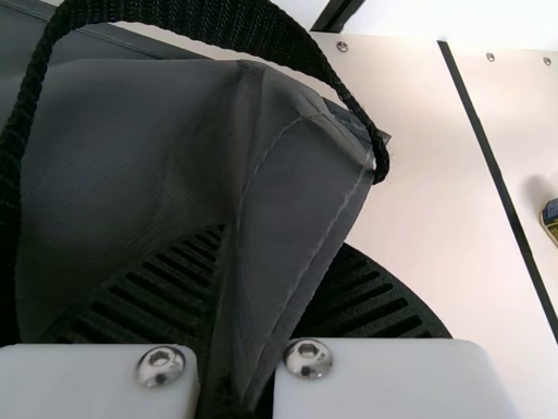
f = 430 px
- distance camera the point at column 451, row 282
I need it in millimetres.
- 418 mm
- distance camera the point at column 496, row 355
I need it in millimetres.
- 415 mm
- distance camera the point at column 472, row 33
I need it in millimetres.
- 533 mm
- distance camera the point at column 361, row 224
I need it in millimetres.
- 393 mm
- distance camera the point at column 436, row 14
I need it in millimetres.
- 473 mm
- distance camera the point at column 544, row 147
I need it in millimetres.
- 557 mm
